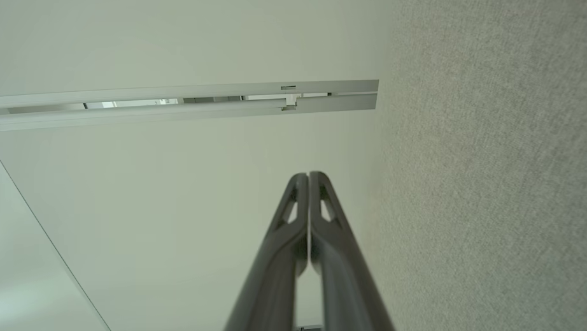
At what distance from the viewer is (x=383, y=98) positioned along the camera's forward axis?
40.2cm

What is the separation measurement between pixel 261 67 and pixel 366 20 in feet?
0.829

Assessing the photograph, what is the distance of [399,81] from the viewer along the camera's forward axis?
333 millimetres

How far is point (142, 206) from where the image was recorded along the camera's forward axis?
0.925m

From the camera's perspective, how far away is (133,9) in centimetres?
64.0

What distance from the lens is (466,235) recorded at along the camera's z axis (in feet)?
0.729

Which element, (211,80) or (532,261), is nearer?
(532,261)

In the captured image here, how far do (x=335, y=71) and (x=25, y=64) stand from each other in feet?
2.285

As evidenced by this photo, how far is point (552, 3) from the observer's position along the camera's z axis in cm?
14.0

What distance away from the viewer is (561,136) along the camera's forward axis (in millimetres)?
143

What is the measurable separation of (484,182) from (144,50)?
714mm

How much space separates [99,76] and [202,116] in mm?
242

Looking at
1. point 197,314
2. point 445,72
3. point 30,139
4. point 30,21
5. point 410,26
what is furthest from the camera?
point 197,314

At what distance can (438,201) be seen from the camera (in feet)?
0.841

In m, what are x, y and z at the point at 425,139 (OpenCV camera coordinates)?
(0.115, -0.022, 0.273)

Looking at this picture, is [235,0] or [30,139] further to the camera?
[30,139]

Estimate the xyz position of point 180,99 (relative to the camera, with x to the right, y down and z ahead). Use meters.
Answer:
(-0.272, -0.158, 0.756)

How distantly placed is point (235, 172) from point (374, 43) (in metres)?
0.484

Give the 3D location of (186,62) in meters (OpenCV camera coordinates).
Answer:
(-0.241, -0.232, 0.707)

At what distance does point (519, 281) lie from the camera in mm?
176

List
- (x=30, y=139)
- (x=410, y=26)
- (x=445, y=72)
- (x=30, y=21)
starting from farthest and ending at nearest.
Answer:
(x=30, y=139), (x=30, y=21), (x=410, y=26), (x=445, y=72)

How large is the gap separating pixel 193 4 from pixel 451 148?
2.006 ft

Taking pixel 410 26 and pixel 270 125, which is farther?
pixel 270 125
